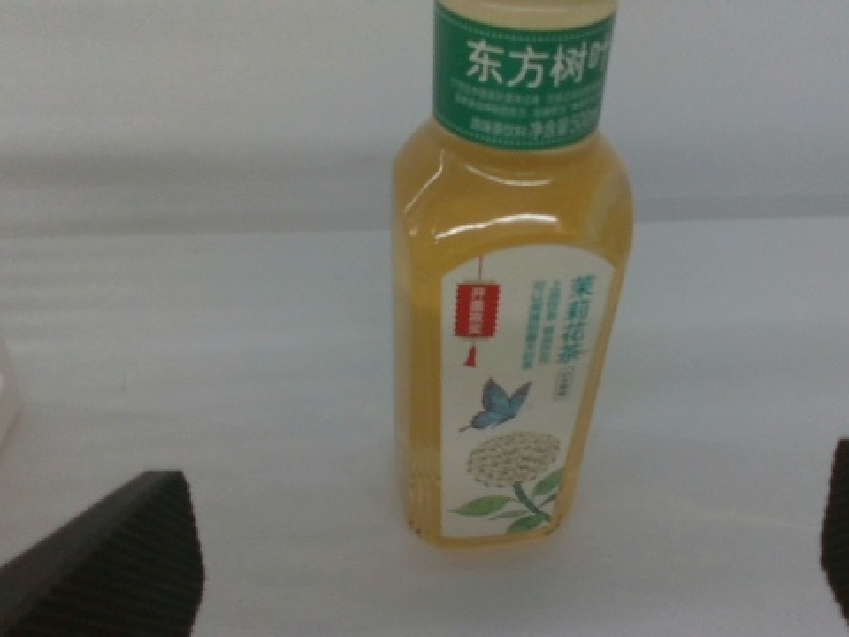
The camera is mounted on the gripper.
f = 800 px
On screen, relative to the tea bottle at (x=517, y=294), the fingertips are lower.
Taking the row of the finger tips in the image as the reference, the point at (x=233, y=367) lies above it.
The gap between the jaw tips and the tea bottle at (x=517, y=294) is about 0.087 metres.
